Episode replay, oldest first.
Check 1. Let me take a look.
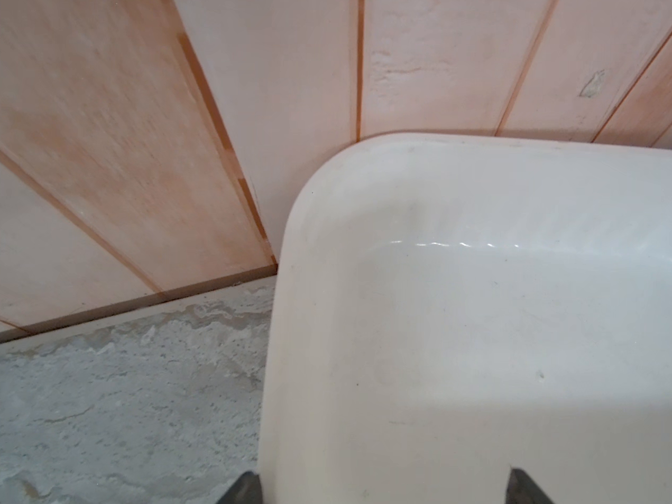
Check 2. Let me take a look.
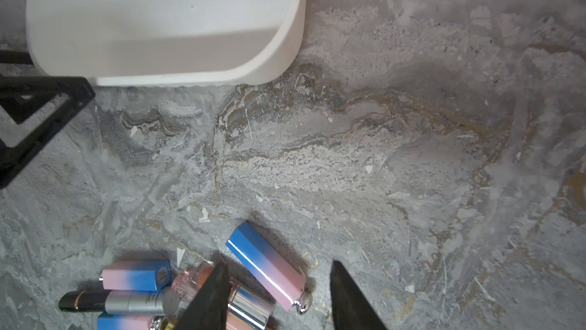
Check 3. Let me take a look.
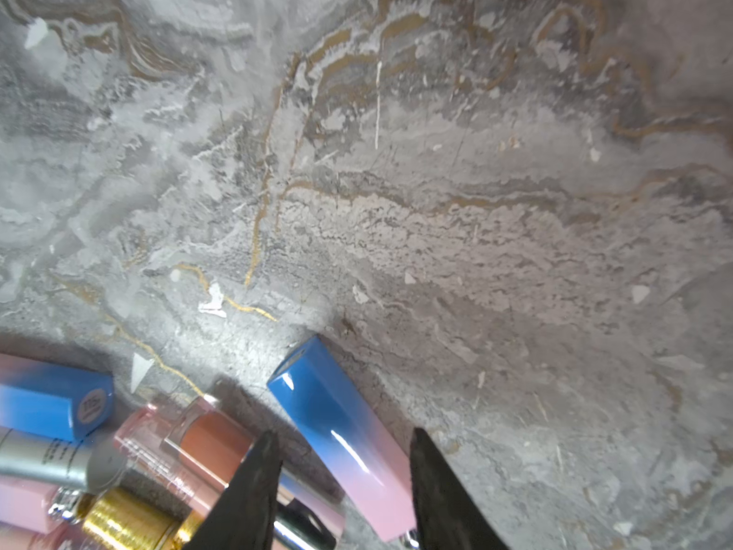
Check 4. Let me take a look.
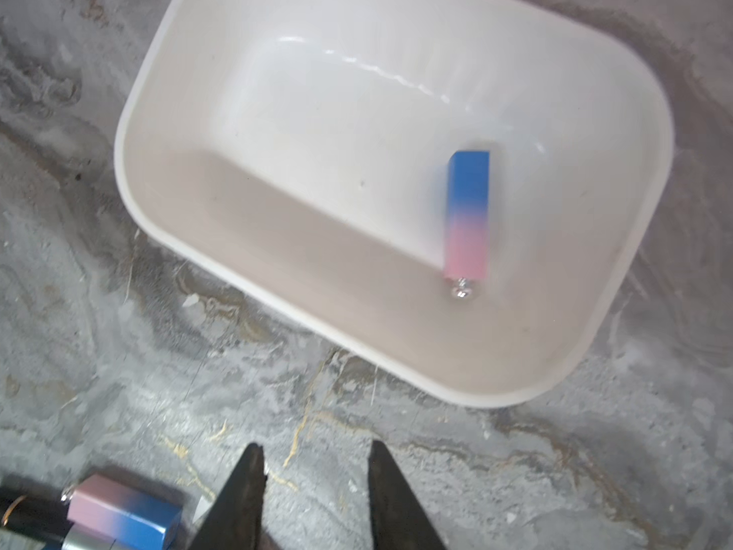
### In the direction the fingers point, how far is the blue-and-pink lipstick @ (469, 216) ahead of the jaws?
12.4 cm in the pointing direction.

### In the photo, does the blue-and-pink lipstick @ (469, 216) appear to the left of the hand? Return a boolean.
False

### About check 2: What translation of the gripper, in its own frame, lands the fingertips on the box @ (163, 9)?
The fingertips need to go 12.2 cm to the left, 9.5 cm up and 20.5 cm forward.

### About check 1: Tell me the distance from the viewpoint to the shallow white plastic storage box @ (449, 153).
Roughly 15.0 cm.

